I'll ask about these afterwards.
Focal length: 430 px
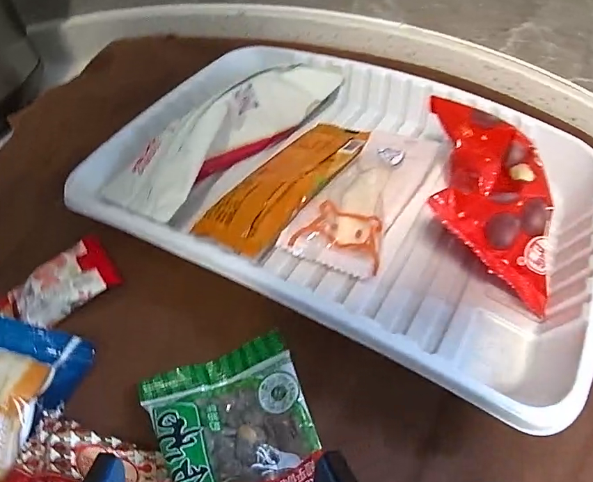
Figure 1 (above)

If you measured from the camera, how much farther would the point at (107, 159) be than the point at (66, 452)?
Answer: 10.8 centimeters
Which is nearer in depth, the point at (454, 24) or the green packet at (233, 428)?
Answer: the green packet at (233, 428)
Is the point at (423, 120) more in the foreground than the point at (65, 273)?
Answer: no
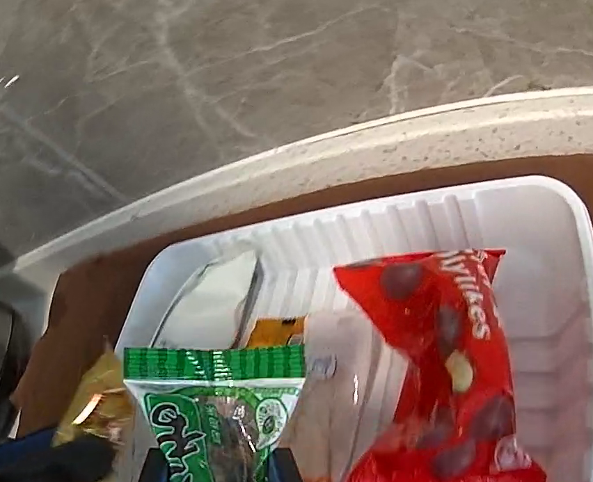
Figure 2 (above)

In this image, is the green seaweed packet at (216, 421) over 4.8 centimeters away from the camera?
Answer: yes
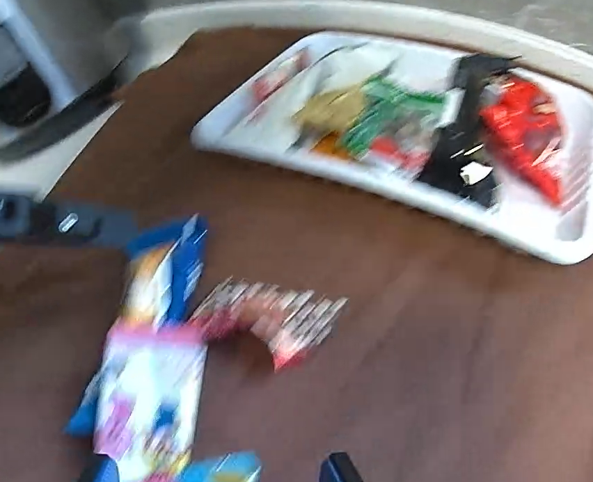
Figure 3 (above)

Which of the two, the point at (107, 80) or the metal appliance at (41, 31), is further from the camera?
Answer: the point at (107, 80)
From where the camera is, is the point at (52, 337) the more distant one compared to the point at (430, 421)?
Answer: yes
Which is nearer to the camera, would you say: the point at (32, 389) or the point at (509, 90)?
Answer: the point at (32, 389)
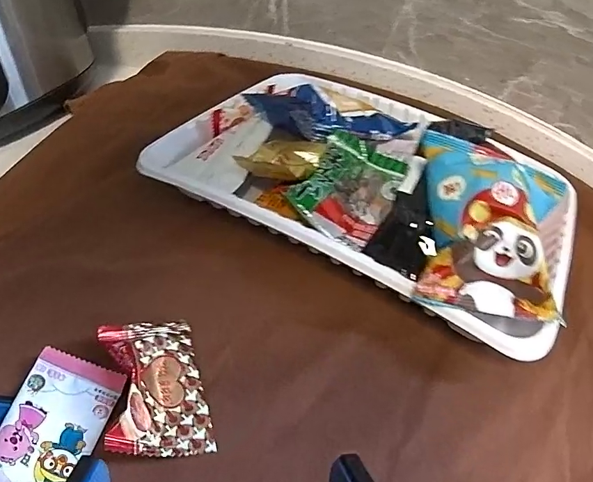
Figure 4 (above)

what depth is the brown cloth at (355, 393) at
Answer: 18.6 centimeters
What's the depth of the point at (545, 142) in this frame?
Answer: 30.6 centimeters
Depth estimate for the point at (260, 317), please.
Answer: 21.4 centimeters
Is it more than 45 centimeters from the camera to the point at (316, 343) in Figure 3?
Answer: no
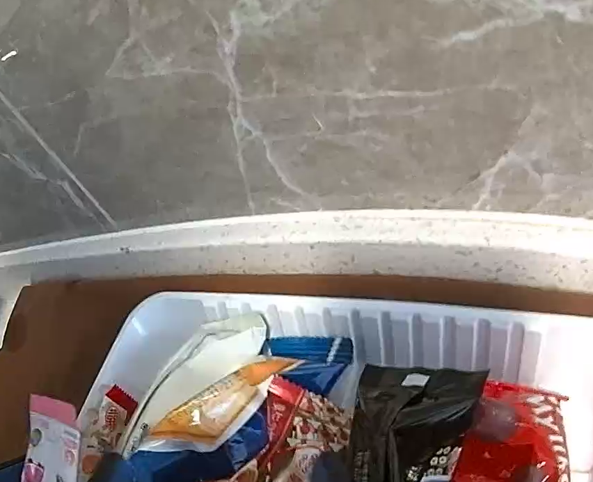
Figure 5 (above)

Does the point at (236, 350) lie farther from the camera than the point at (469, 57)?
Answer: yes
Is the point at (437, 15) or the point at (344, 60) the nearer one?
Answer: the point at (437, 15)
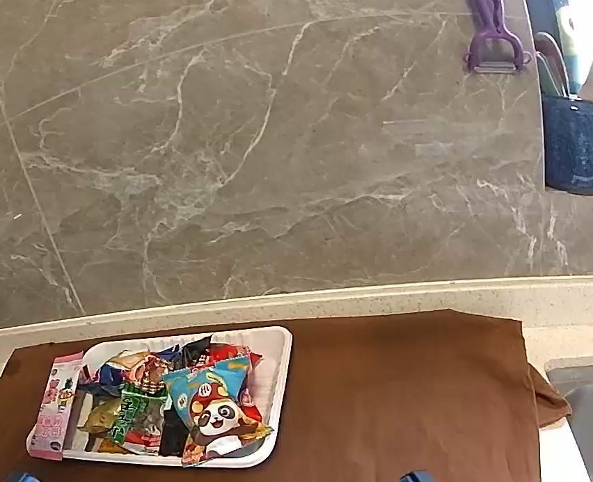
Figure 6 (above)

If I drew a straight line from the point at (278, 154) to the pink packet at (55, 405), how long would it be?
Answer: 35.5 centimeters
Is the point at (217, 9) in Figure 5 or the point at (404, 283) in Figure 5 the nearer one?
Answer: the point at (217, 9) in Figure 5
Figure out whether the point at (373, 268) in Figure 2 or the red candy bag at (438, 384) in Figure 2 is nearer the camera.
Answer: the red candy bag at (438, 384) in Figure 2
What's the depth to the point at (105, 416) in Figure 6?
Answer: 36.2 centimeters
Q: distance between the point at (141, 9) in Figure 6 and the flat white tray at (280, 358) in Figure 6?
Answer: 40.7 centimeters
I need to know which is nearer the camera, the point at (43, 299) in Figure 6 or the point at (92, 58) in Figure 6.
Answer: the point at (92, 58) in Figure 6
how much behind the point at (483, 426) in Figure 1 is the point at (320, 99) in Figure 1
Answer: 13.0 centimeters
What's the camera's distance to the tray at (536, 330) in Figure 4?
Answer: 18.3 centimeters
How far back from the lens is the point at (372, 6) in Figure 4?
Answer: 33.6 centimeters
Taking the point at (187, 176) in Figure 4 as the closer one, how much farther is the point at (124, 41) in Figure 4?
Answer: 22.4 centimeters
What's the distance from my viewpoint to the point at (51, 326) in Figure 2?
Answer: 35.2 centimeters
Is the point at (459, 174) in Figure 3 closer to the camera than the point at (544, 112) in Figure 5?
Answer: no
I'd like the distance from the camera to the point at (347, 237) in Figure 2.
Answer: 23.1 centimeters
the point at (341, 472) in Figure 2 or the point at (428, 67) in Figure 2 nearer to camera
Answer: the point at (341, 472) in Figure 2
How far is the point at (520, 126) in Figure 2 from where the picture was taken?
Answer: 17.6 centimeters
